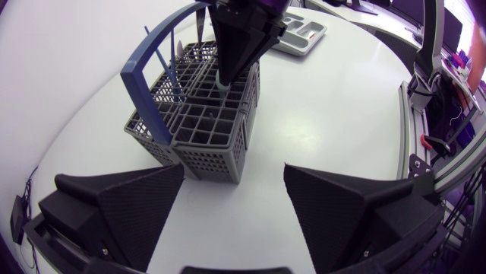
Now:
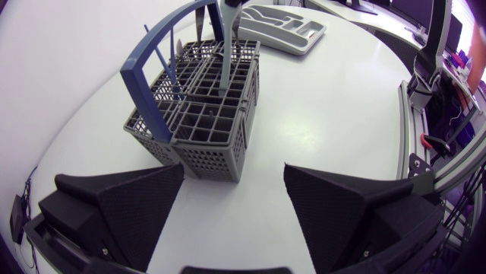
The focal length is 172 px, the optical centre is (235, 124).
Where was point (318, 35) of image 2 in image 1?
[318, 36]
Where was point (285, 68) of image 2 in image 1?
[286, 68]
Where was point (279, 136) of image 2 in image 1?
[280, 137]
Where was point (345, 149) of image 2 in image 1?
[345, 150]
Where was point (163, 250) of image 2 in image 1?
[164, 251]
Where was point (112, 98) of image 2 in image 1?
[112, 99]
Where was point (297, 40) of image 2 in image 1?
[297, 41]
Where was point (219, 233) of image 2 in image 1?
[219, 233]
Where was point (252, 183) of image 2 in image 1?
[252, 183]
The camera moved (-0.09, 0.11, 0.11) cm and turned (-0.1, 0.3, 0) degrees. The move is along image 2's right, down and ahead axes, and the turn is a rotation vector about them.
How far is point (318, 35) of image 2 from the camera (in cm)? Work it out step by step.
Match in image 1: (318, 36)
Lens distortion: too large to triangulate
Depth: about 46.6 cm
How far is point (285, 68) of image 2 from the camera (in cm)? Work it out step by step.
Match in image 1: (286, 68)
Lens distortion: small
Without the rotation = (286, 68) rotated by (0.1, -0.3, 0) degrees = (285, 68)
Parallax in x = 285 - 285 = 0 px, too small to triangulate
Depth: about 41.5 cm
